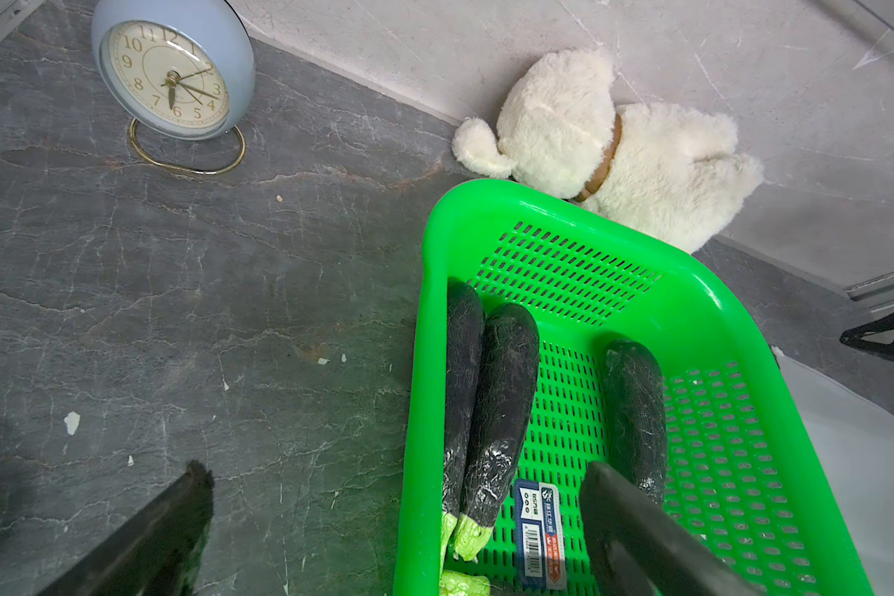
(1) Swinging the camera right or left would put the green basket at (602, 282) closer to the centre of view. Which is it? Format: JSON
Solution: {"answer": "right"}
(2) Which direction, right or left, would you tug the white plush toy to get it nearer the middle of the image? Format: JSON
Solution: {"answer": "left"}
